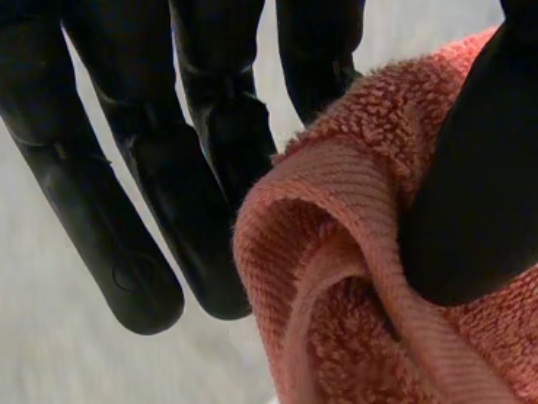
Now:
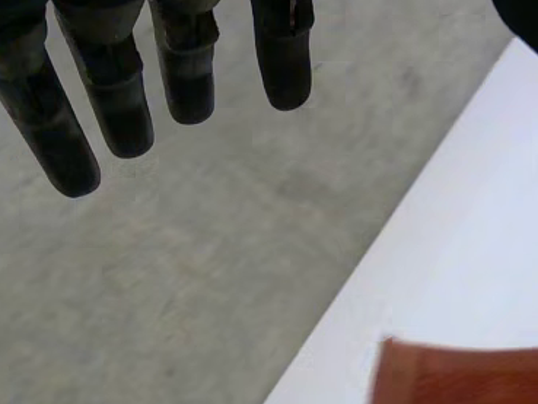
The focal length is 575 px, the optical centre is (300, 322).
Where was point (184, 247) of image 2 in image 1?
[97, 369]
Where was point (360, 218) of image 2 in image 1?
[259, 388]
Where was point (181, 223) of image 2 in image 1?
[102, 348]
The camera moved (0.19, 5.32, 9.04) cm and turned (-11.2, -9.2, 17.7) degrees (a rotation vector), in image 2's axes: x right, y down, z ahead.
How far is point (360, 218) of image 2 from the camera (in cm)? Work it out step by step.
Same point in image 1: (259, 388)
Lens distortion: small
With the camera's turn undone = (259, 388) rotated by (11.2, 9.2, -17.7) degrees = (355, 272)
Parallax in y = 272 - 218 = 54 px
Pixels from centre = 272 - 322 = -50 px
Depth = (focal length * move down - pixels from centre * move ahead) / parallax = (575 * 5.32 - (-50) * 9.04) / 54 = (3059 - (-452)) / 54 = 3511 / 54 = 65.0 cm
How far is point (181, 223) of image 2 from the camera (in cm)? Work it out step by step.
Same point in image 1: (102, 348)
Lens distortion: small
With the camera's turn undone = (102, 348) rotated by (11.2, 9.2, -17.7) degrees = (199, 281)
Parallax in y = 281 - 223 = 58 px
Pixels from centre = 281 - 322 = -41 px
Depth = (focal length * move down - pixels from centre * move ahead) / parallax = (575 * 5.32 - (-41) * 9.04) / 58 = (3059 - (-370.64)) / 58 = 3429.64 / 58 = 59.1 cm
